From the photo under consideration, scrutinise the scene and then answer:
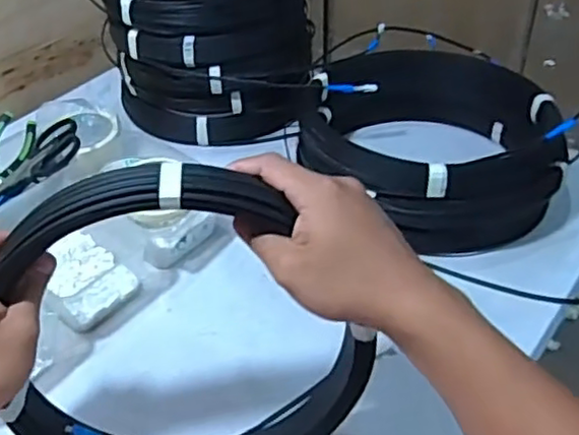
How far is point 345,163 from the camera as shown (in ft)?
2.346

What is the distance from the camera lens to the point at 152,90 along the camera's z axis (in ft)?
2.896

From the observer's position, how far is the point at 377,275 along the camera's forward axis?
39.9 centimetres

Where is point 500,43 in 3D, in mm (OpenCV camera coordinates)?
(427, -363, 1428)

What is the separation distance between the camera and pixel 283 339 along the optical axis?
2.110ft

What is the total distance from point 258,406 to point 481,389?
0.843 ft

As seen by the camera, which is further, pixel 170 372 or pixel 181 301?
pixel 181 301

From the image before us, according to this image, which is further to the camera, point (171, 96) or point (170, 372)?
point (171, 96)

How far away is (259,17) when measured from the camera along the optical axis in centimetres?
81.7

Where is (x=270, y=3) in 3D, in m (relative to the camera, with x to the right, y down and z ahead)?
(-0.024, -0.270, 0.823)

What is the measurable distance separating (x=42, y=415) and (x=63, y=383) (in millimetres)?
115

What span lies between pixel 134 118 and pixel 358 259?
0.607 meters

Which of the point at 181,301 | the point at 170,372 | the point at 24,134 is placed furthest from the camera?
the point at 24,134

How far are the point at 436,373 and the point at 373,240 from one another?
0.080 m

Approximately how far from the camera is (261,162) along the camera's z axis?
437mm

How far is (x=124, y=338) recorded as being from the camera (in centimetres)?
66.3

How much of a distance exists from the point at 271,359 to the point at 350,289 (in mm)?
251

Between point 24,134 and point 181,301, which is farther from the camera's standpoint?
point 24,134

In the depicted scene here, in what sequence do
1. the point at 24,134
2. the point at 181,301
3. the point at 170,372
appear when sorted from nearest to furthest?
the point at 170,372 → the point at 181,301 → the point at 24,134

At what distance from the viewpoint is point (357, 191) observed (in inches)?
16.59

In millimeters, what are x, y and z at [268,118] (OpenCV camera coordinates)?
(-29, -131, 874)

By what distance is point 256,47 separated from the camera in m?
0.826

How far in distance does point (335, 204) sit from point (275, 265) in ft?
0.173
